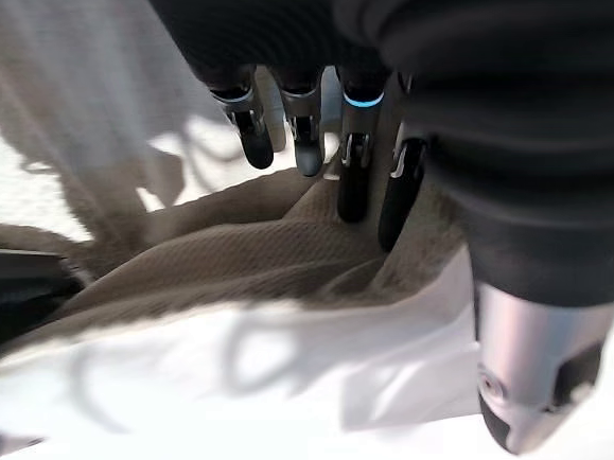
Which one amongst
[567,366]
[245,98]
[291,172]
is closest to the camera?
[567,366]

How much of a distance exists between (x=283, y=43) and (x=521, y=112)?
4.5 centimetres

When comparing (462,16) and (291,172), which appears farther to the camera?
(291,172)

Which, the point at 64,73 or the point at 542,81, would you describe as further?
the point at 64,73

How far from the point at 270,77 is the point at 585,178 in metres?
0.132

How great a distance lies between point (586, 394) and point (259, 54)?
0.103 m

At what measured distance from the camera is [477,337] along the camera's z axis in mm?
79

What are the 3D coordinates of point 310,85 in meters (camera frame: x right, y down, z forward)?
(0.001, -0.051, 0.123)

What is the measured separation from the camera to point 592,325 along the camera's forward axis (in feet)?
0.203

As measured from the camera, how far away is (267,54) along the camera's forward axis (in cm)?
7.1

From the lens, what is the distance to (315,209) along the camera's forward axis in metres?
0.153

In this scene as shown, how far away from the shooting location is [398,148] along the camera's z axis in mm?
130

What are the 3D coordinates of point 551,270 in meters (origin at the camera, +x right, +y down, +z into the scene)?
(0.044, 0.007, 0.058)

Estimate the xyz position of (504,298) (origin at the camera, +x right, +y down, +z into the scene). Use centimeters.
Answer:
(4.1, 1.4, 6.7)

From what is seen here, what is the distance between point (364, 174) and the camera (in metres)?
0.141

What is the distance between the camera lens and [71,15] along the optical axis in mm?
141

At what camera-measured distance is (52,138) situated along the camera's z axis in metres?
0.162

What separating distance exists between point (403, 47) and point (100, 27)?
0.471 feet

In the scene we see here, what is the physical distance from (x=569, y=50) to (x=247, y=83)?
3.65 inches

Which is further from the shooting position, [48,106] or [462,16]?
[48,106]

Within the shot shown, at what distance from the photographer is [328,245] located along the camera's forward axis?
5.38 inches

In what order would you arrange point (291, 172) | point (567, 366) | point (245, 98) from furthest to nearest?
point (291, 172)
point (245, 98)
point (567, 366)
